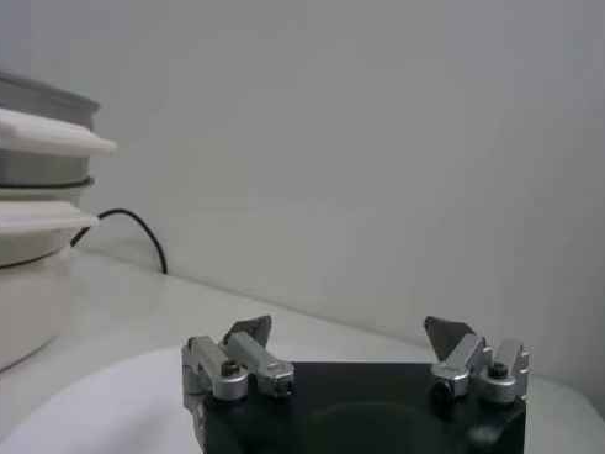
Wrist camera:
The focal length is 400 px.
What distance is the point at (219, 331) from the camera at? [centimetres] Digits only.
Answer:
46.8
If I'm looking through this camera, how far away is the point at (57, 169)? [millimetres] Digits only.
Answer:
317
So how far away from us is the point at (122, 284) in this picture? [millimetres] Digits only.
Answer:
560
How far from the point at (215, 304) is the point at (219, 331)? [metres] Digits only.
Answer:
0.085
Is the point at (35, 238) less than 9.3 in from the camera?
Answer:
no
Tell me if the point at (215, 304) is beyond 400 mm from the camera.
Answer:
yes
